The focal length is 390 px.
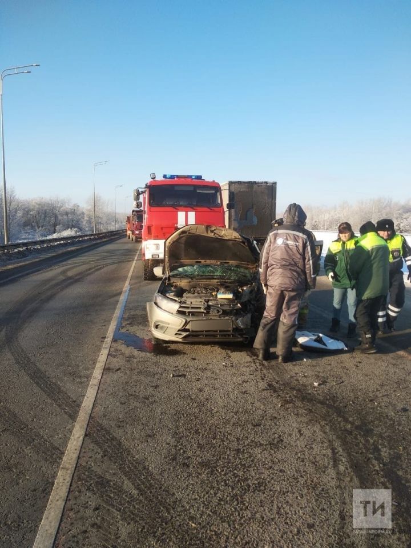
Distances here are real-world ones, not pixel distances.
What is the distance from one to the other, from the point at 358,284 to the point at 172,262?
9.55 feet

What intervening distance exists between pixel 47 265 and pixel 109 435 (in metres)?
14.7

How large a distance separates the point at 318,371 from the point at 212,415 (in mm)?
1655

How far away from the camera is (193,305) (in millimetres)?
5035

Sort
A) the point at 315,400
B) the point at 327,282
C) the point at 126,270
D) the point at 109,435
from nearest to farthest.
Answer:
the point at 109,435 < the point at 315,400 < the point at 327,282 < the point at 126,270

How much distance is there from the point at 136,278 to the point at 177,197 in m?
2.85

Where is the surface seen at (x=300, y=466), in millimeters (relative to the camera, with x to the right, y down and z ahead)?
(669, 1355, 2762)

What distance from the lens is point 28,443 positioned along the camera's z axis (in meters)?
3.04

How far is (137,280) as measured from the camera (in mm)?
11820

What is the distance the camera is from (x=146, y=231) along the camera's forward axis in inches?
437

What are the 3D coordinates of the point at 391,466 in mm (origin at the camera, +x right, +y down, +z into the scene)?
(1314, 1356, 2773)

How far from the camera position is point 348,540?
213cm

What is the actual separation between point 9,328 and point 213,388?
13.2ft

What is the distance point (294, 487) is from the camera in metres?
2.53

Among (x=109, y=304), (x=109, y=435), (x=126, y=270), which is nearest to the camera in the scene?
(x=109, y=435)

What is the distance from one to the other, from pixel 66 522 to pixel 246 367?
2.83 m

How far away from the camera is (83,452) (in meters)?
2.89

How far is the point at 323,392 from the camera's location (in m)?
4.00

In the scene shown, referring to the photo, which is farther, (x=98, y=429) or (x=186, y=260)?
(x=186, y=260)

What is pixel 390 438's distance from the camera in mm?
3143

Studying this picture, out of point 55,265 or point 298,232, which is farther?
point 55,265

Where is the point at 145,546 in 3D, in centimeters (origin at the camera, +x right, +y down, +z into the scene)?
(-31, 142, 204)
